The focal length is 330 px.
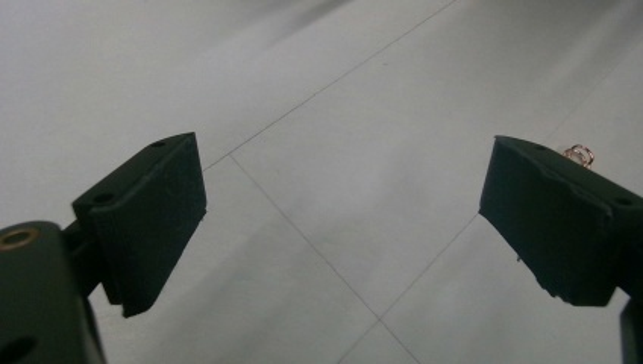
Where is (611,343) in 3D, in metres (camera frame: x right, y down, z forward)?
(0.102, 0.057, 0.116)

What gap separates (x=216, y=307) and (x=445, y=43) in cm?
17.6

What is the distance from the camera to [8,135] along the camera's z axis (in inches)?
5.89

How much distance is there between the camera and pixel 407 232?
13.3cm

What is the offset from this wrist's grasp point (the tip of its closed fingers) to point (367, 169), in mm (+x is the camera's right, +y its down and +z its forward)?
(16, -1, 39)

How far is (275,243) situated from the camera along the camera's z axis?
0.426 ft

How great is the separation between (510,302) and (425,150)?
70 mm

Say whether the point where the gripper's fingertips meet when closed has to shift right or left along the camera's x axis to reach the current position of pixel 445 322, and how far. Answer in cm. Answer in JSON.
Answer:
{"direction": "right", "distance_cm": 4.0}

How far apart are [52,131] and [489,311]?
0.202m

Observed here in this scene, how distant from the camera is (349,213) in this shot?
0.448 ft

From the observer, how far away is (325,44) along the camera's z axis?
18.3cm

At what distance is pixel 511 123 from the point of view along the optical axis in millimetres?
158

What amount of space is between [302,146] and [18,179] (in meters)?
0.122

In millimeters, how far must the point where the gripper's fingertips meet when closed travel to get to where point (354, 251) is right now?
39

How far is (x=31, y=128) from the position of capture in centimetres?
15.2

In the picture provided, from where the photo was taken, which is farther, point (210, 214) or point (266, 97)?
point (266, 97)

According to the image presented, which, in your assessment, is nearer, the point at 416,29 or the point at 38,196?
the point at 38,196

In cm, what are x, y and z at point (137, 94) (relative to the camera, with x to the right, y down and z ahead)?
(-9.2, -4.4, 16.4)

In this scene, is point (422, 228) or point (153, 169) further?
point (422, 228)

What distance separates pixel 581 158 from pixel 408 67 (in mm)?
92

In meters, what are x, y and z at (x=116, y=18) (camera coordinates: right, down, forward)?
(-0.120, -0.095, 0.190)

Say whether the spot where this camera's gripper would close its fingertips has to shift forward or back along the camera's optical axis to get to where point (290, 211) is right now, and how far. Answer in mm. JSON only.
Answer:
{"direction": "forward", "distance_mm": 29}

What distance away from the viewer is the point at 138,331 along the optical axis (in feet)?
0.373

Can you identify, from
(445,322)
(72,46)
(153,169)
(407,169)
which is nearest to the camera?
(153,169)

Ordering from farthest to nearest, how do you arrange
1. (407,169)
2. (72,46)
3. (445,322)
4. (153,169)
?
(72,46), (407,169), (445,322), (153,169)

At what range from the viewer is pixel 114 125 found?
0.507 ft

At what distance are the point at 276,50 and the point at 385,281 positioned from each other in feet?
0.434
